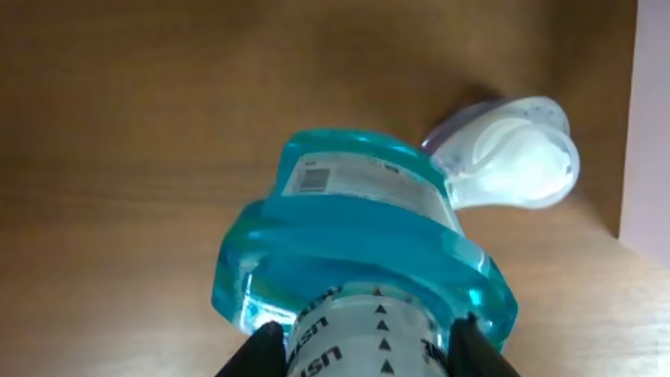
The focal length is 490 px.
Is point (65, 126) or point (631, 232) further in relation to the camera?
point (65, 126)

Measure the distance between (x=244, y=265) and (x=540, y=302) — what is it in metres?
0.319

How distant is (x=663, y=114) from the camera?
11.67 inches

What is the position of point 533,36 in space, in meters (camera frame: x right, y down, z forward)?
(0.145, -0.111, 0.341)

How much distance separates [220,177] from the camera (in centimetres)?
38.3

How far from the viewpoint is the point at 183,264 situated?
399mm

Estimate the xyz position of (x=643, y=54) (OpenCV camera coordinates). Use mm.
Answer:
(218, -94, 322)

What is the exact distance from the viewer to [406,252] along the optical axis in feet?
0.389

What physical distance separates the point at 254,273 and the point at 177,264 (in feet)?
0.977

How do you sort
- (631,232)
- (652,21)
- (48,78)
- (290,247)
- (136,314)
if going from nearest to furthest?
(290,247) → (652,21) → (631,232) → (48,78) → (136,314)

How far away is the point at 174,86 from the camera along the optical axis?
1.231 feet

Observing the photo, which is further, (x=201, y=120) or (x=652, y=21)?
(x=201, y=120)

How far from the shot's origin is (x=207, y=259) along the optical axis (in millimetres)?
396

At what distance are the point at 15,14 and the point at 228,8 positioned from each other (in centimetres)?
16.3

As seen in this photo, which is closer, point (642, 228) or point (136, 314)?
point (642, 228)

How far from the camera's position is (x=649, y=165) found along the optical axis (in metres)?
0.313

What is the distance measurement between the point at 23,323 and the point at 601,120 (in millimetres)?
490

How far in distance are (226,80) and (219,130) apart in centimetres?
3.9

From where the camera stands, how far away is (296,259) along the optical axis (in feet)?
0.391

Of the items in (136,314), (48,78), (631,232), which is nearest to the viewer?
(631,232)

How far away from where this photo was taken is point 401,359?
0.082 metres

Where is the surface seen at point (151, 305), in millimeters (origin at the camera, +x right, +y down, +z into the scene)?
(-147, 95, 408)

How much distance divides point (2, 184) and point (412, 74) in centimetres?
33.4
